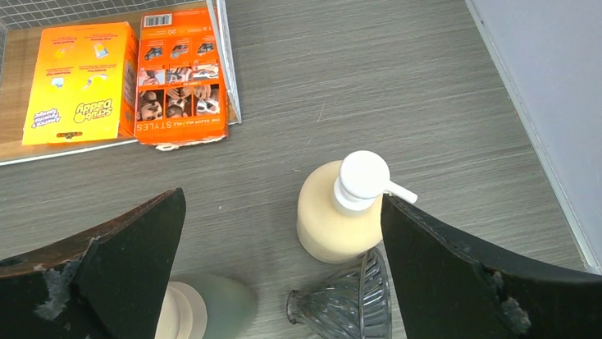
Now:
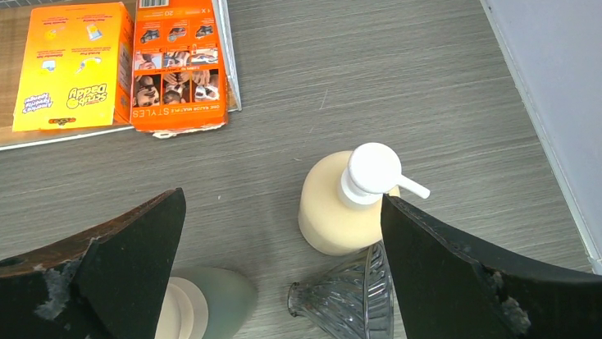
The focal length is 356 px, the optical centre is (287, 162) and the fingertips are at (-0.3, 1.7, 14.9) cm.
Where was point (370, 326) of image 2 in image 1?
[367, 332]
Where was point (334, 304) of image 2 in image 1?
[333, 311]
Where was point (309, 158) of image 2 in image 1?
[307, 168]
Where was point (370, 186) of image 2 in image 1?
[361, 192]
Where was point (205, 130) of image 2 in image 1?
[206, 142]
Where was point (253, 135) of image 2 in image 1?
[252, 147]
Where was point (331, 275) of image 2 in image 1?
[329, 282]
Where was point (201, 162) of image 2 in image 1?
[202, 173]
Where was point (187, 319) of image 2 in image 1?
[186, 321]
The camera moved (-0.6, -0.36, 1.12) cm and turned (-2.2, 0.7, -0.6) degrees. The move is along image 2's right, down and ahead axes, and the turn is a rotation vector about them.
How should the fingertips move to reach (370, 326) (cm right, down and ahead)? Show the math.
In image 1: (367, 332)
Lens distortion: small, but the point shifts too little to triangulate reliably
Estimated depth ≈ 29.5 cm
Right of the camera = (x − centre x) × depth / focal length = (370 − 287) × 29.5 / 356 = 6.9 cm
Down from the camera = (y − centre y) × depth / focal length = (326 − 162) × 29.5 / 356 = 13.6 cm
Offset = (right, down, depth) − fingertips = (6.9, 13.6, 29.5) − (-0.3, 1.7, 14.9) = (7.2, 11.9, 14.6) cm
Between the fingers? no
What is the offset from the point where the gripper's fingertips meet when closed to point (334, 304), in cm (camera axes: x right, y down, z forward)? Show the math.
In image 1: (333, 311)
Lens distortion: small
Corrected for the turn = (333, 311) rotated by (2.2, -0.7, 0.6) degrees = (326, 295)
Disparity in y = 295 − 304 = -9 px, too small to triangulate
Estimated depth ≈ 29.0 cm
Right of the camera = (x − centre x) × depth / focal length = (334 − 287) × 29.0 / 356 = 3.8 cm
Down from the camera = (y − centre y) × depth / focal length = (304 − 162) × 29.0 / 356 = 11.6 cm
Offset = (right, down, depth) − fingertips = (3.8, 11.6, 29.0) − (-0.3, 1.7, 14.9) = (4.1, 9.9, 14.1) cm
Between the fingers? no
